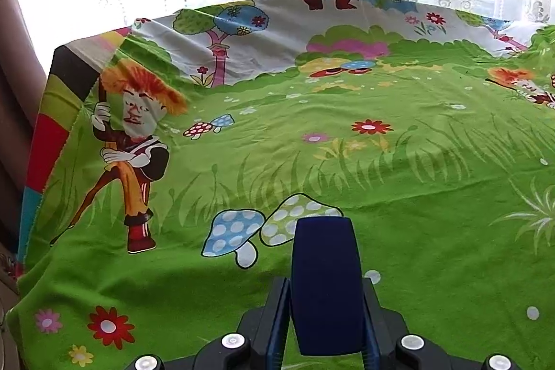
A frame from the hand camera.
Check whether the dark blue block measures more than 5cm from side to side. Yes or no?
No
